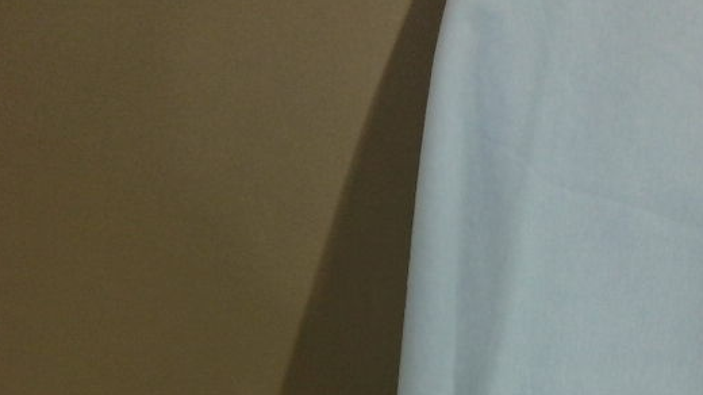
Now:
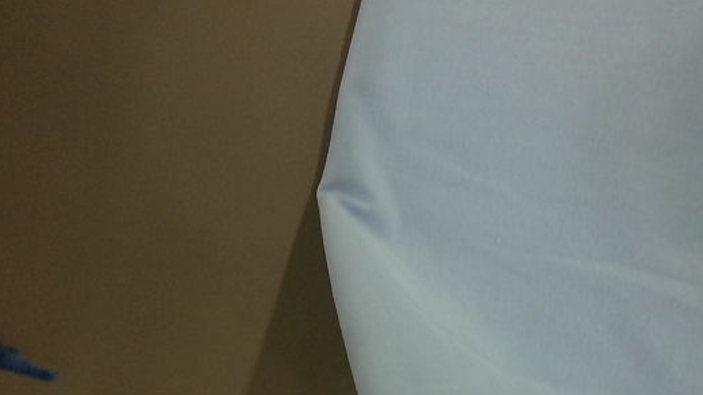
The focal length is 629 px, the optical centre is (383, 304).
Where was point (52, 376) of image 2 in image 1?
out of view
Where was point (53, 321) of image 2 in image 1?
out of view
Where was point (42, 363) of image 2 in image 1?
out of view
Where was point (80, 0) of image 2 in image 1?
out of view
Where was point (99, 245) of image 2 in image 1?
out of view
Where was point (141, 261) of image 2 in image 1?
out of view
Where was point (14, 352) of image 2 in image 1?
out of view
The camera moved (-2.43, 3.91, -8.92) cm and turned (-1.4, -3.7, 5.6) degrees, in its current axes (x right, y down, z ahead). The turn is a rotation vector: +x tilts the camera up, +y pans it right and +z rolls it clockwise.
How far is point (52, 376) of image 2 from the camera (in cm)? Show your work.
Same point in image 1: out of view, so can't triangulate
Depth ~ 27.1 cm
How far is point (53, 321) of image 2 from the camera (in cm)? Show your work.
Same point in image 1: out of view, so can't triangulate
Depth ~ 27.1 cm
